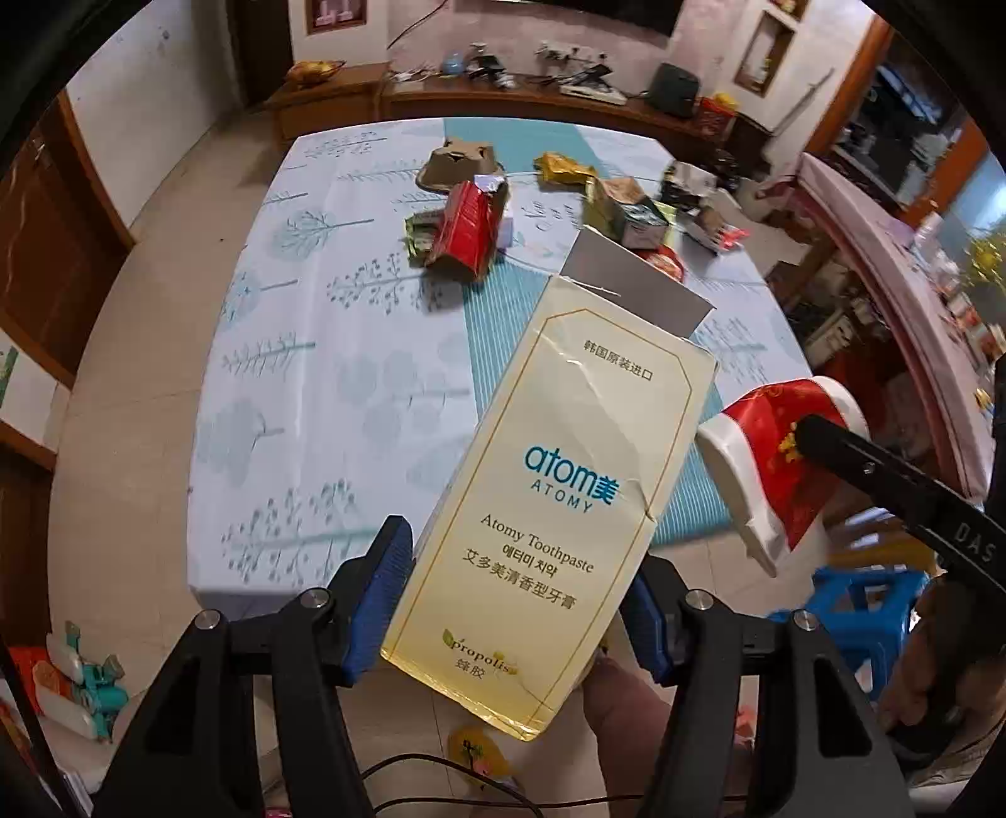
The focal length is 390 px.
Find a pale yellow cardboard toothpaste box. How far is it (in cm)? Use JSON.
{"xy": [536, 538], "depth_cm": 8.7}
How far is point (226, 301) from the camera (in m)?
0.300
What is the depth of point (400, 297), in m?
0.319
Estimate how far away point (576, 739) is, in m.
0.693
